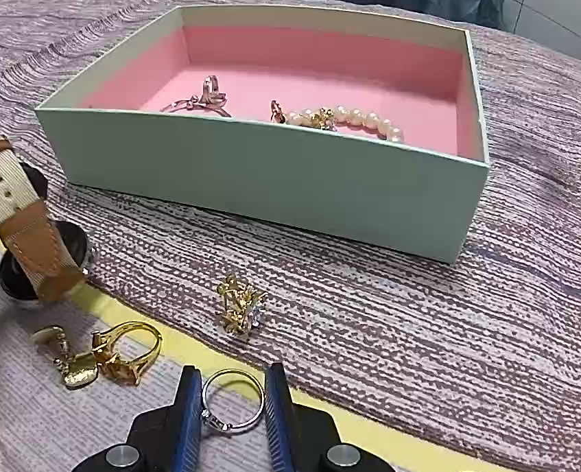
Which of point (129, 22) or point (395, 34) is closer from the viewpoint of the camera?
point (395, 34)

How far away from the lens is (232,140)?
153 millimetres

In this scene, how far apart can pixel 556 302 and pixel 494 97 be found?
0.171 m

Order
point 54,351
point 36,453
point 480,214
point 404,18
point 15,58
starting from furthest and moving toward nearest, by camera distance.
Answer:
point 15,58 > point 404,18 > point 480,214 > point 54,351 > point 36,453

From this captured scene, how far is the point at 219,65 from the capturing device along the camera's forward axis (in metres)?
0.289

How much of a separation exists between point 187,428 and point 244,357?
0.174ft

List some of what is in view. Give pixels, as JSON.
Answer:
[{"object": "silver ring", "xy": [233, 402]}]

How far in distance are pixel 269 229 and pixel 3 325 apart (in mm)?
121

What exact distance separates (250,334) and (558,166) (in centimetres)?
20.1

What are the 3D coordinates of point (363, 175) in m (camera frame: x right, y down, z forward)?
(0.026, -0.021, 0.146)

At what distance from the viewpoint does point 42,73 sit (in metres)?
0.293

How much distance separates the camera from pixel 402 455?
0.364 ft

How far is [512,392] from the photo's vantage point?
0.401 ft

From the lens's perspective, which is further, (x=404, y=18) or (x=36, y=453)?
(x=404, y=18)

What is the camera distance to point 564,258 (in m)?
0.164

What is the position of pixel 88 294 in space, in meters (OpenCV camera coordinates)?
(-0.081, 0.023, 0.154)

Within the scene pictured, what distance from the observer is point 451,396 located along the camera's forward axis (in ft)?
0.407

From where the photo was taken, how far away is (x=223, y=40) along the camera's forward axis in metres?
0.276
